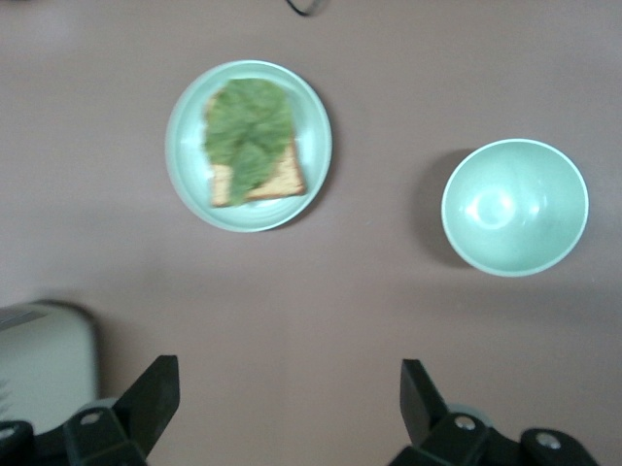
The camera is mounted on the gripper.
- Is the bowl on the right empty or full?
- empty
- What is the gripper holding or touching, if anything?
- nothing
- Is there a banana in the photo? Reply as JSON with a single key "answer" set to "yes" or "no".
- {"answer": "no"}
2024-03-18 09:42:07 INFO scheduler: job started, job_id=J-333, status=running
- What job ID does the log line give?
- J-333
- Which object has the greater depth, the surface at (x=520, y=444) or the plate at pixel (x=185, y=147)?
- The plate at pixel (x=185, y=147).
